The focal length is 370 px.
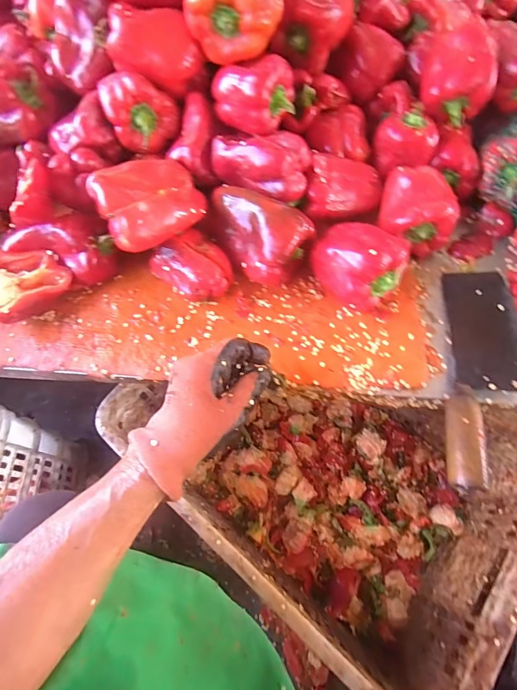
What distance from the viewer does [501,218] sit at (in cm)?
43.8

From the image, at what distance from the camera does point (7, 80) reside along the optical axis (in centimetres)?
41.3

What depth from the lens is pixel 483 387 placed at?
1.193 feet

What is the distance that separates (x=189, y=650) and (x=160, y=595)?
57 millimetres

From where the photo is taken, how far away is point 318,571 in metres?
0.575

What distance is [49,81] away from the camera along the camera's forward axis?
461 millimetres

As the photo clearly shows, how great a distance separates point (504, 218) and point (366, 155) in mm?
186

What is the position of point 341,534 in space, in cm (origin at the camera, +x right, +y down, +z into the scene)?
(13.3, 30.0, 60.4)

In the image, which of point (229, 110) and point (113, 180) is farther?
point (229, 110)

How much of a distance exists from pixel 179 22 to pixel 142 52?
0.171 ft

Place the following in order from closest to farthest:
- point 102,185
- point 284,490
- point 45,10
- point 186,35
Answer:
point 102,185, point 186,35, point 45,10, point 284,490

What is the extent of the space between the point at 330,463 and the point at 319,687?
311 mm

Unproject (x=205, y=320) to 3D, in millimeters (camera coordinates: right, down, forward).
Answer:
(-58, -28, 408)

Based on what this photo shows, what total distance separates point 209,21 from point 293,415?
0.566m

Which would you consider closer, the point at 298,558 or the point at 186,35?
the point at 186,35

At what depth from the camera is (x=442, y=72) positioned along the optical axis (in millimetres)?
411

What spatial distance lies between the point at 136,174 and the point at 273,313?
8.11 inches

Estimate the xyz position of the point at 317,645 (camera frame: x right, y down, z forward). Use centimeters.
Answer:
(5.9, 29.8, 38.4)

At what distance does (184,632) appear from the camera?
1.184 ft

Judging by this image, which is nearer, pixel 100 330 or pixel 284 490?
pixel 100 330

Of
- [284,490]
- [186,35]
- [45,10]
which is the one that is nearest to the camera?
[186,35]

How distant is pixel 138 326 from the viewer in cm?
40.8

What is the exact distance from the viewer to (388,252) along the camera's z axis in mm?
353
